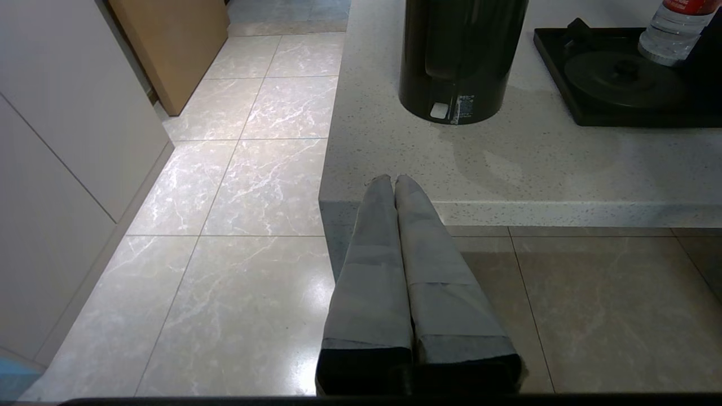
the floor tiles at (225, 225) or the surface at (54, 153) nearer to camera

The surface at (54, 153)

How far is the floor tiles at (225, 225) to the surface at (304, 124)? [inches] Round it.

29 inches

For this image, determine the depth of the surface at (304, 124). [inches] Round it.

77 inches

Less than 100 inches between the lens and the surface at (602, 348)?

Yes

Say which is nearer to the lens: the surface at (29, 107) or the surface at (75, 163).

The surface at (29, 107)

